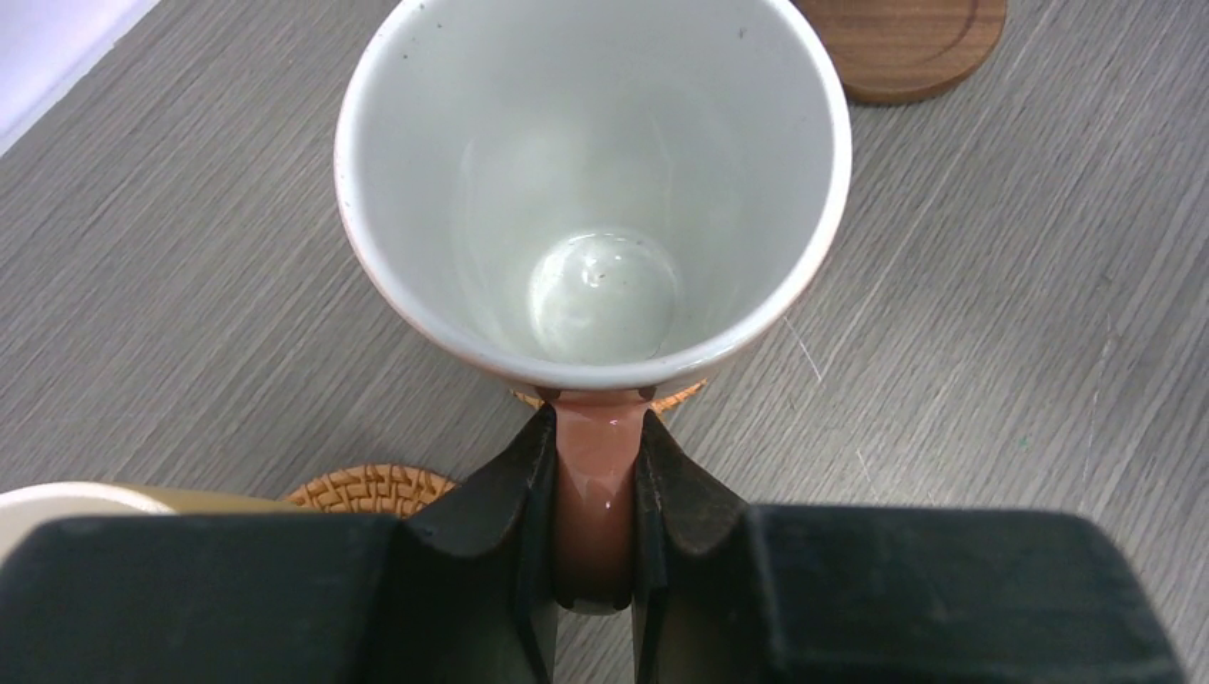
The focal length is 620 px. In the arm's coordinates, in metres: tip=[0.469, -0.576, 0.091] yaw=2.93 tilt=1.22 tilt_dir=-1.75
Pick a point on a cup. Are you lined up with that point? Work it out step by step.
Cup: pixel (593, 148)
Spot straight below the gripper: (611, 459)
Offset right in the picture: about 0.001 m
Offset up in the picture: about 0.067 m
Picture right, in the arm's axes = (cos(yaw), sin(yaw)) = (cos(2.93), sin(2.93)) = (-0.978, 0.210)
Picture up, in the arm's axes = (-sin(yaw), cos(yaw)) = (-0.210, -0.978)
Move = offset right * picture right + offset up * picture up = 0.001 * (-0.978, 0.210) + 0.067 * (-0.210, -0.978) = (-0.015, -0.065) m
Goal = tip + move = (0.469, -0.576) + (-0.015, -0.065) = (0.454, -0.641) m
Distance to move = sqrt((-0.015)^2 + (-0.065)^2) = 0.067 m
Lined up (within 0.02 m)? 0.067 >= 0.02, so no
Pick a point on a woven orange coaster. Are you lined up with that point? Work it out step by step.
Woven orange coaster: pixel (397, 490)
Spot straight below the gripper: (611, 459)
Offset right in the picture: about -0.069 m
Offset up in the picture: about -0.010 m
Picture right, in the arm's axes = (cos(yaw), sin(yaw)) = (cos(2.93), sin(2.93)) = (-0.978, 0.210)
Picture up, in the arm's axes = (-sin(yaw), cos(yaw)) = (-0.210, -0.978)
Move = offset right * picture right + offset up * picture up = -0.069 * (-0.978, 0.210) + (-0.010) * (-0.210, -0.978) = (0.070, -0.005) m
Goal = tip + move = (0.469, -0.576) + (0.070, -0.005) = (0.539, -0.581) m
Distance to move = sqrt(0.070^2 + (-0.005)^2) = 0.070 m
Lined up (within 0.02 m)? 0.070 >= 0.02, so no
